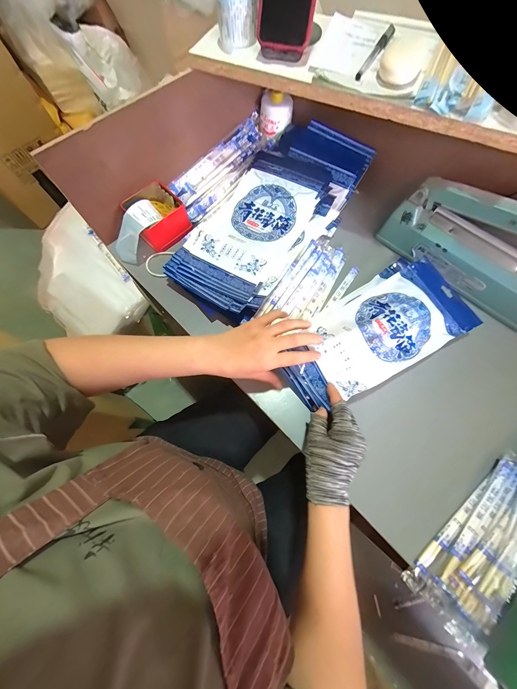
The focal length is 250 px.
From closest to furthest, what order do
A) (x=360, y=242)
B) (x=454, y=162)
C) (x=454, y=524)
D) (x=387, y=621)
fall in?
(x=454, y=524), (x=454, y=162), (x=360, y=242), (x=387, y=621)

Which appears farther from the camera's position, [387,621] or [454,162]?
[387,621]

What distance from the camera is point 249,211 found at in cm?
50.9

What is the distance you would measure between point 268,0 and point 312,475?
0.654m

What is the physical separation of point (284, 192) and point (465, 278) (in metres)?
0.368

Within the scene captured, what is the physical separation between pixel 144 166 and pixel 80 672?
0.708 metres

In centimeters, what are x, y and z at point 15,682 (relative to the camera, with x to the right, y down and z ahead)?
(-11.7, 16.3, 12.2)

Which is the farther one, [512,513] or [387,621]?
[387,621]

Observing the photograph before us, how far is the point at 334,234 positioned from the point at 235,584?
0.568 m

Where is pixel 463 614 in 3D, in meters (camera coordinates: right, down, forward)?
(0.243, 0.320, 0.300)

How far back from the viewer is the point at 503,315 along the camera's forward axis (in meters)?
0.435

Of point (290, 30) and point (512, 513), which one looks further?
point (290, 30)

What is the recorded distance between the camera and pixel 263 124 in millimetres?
561

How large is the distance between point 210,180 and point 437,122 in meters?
0.409

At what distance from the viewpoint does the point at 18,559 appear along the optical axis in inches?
5.93

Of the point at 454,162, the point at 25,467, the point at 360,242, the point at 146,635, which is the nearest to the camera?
the point at 146,635

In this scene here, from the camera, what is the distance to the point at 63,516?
0.177 meters

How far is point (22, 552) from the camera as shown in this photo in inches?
6.06

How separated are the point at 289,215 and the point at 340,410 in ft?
1.234

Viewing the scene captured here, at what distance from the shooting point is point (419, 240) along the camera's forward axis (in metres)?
0.463

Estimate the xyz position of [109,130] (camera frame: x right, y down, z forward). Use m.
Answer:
(-0.248, -0.356, 0.420)

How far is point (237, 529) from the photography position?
25.5 centimetres

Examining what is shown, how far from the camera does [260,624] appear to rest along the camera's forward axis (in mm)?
210
